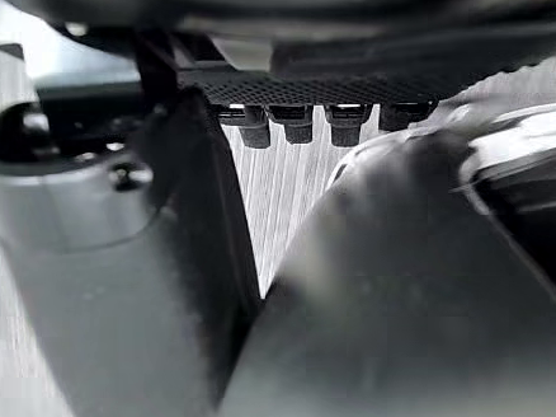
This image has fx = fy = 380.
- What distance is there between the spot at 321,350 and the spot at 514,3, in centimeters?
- 6.3 centimeters
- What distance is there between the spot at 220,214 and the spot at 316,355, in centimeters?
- 3.2 centimeters
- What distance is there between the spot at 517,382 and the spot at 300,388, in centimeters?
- 3.7 centimeters
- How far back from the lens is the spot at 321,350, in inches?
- 2.8 inches
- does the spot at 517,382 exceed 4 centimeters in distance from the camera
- yes
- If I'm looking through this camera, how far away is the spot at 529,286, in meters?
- 0.079 meters
